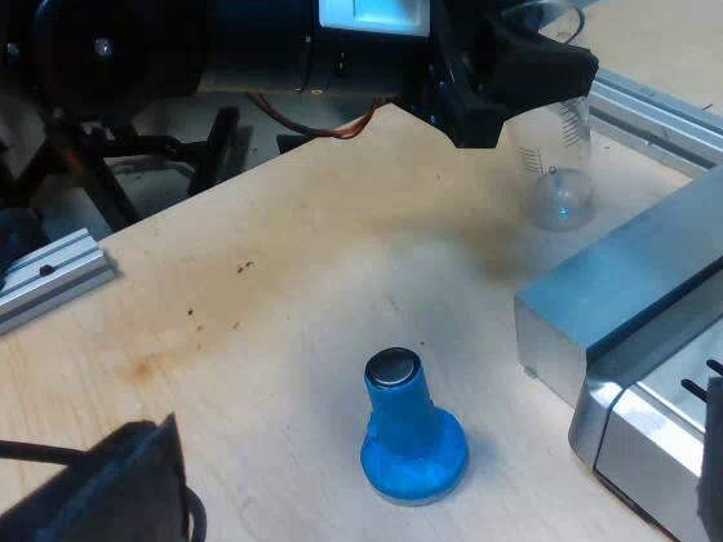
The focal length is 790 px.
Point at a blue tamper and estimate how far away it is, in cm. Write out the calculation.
Pixel: (415, 449)
Opposite edges: (361, 455), (438, 408)
Apparent span = √((438 − 361)² + (455 − 408)²) = 90 px
Physical span ≈ 4.4 cm
Distance from the camera = focal length × physical span ÷ apparent span = 790 × 4.4 ÷ 90 = 38.6 cm
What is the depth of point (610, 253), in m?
0.40
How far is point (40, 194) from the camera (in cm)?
196.6
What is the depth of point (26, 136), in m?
2.25
